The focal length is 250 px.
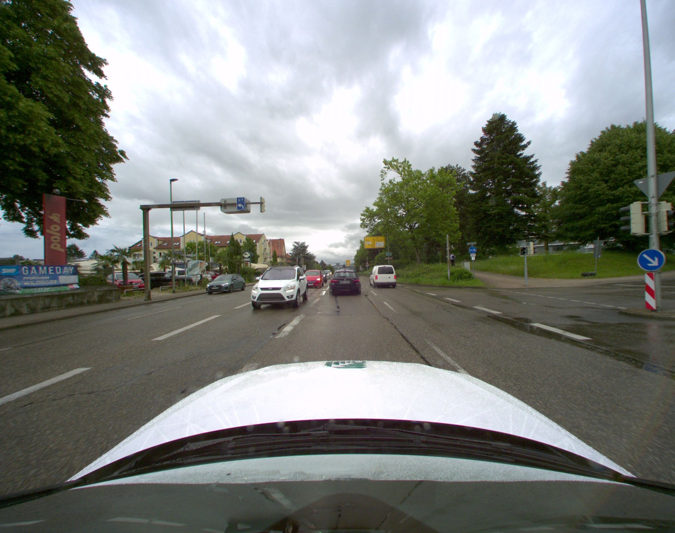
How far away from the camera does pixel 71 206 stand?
48.5ft

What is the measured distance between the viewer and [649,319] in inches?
256

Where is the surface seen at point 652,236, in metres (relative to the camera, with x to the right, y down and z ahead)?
(30.43, -2.72, 24.76)

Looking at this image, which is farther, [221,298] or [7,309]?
[221,298]

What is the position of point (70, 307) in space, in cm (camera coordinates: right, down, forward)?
(-1298, 201, 1208)

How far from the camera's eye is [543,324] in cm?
636

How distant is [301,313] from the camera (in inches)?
332

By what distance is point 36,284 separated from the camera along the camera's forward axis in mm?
10888

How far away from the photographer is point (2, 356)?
203 inches

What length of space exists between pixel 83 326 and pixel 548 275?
2802cm

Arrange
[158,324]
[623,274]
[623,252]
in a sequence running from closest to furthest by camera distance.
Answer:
[158,324], [623,274], [623,252]

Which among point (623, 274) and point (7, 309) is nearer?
point (7, 309)

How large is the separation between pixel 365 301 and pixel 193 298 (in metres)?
11.4

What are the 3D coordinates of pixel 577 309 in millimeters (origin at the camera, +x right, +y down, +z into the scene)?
(7486, 1402, 8019)

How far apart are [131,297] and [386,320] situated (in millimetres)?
17083

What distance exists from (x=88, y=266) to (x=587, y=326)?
39591 millimetres

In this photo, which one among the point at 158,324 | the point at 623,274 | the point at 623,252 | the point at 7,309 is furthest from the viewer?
the point at 623,252

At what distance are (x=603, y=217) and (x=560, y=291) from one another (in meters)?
18.9

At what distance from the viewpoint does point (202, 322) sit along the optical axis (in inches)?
294

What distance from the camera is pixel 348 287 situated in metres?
13.6

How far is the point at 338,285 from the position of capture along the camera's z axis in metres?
13.6

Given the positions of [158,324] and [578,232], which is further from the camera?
[578,232]

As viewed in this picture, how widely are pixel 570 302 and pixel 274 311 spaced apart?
1112 centimetres
